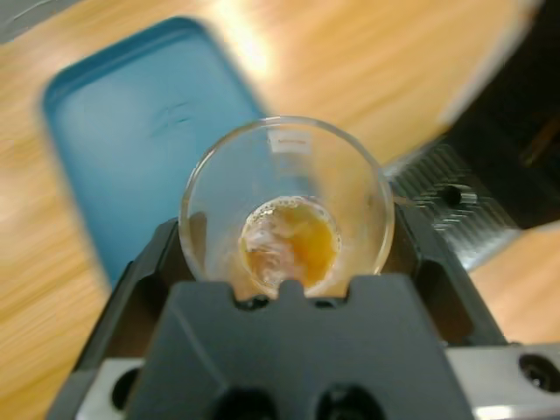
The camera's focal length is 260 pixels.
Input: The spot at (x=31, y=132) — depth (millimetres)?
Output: The camera is 221 millimetres from the spot at (x=31, y=132).
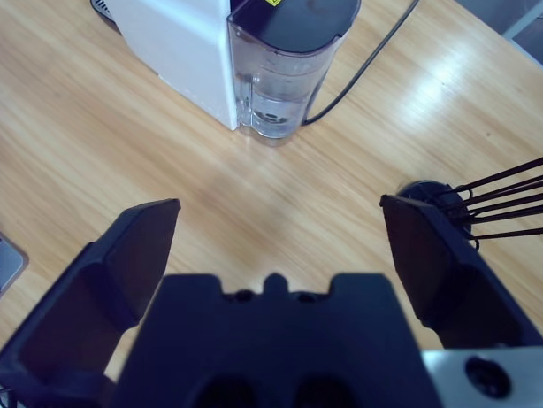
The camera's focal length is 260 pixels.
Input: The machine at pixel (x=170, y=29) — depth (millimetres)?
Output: The camera is 242 millimetres from the machine at pixel (x=170, y=29).
